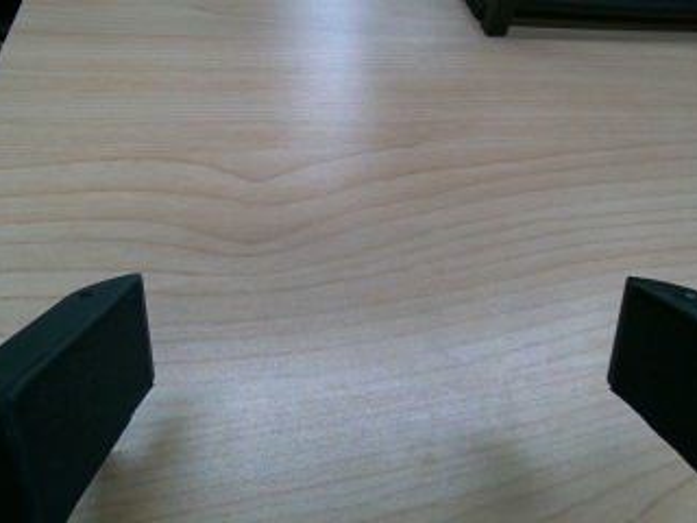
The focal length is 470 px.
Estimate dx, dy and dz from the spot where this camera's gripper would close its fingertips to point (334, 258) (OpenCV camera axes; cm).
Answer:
(-1.1, -0.8, 2.1)

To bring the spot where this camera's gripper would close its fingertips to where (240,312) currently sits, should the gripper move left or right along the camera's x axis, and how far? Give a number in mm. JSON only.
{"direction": "left", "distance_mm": 34}

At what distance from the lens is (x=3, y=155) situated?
143 millimetres

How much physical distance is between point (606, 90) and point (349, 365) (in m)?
0.17

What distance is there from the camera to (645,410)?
3.34 inches

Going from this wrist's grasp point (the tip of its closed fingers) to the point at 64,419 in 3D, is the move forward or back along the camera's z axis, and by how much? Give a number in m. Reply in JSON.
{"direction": "back", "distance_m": 0.051}

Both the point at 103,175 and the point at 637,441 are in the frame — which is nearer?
the point at 637,441

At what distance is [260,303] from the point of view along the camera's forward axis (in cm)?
12.3

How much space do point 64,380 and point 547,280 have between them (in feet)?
0.41

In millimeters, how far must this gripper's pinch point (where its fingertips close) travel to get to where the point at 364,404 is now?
26

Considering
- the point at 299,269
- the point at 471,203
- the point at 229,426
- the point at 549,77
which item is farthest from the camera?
the point at 549,77

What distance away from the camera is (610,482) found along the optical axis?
10.7cm

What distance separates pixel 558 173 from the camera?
0.17 metres

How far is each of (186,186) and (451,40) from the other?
142 millimetres

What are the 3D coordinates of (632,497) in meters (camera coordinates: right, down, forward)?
(0.063, 0.053, 0.106)

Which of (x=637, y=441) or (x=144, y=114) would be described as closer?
(x=637, y=441)

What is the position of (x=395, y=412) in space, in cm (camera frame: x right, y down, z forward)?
(1.1, 3.5, 11.1)

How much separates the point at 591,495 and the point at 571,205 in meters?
0.09

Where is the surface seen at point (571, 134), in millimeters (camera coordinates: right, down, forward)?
(85, -49, 183)

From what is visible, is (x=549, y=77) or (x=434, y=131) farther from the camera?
(x=549, y=77)

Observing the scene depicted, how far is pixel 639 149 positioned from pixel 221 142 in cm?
15.5

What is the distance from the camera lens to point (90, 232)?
0.13 m

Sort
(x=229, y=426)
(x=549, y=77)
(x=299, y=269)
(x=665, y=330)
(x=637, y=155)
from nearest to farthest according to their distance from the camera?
1. (x=665, y=330)
2. (x=229, y=426)
3. (x=299, y=269)
4. (x=637, y=155)
5. (x=549, y=77)

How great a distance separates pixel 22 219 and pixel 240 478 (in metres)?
0.10

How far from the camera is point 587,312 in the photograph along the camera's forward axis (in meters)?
0.13

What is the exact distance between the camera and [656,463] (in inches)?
4.38

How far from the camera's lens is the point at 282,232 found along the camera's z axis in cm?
13.8
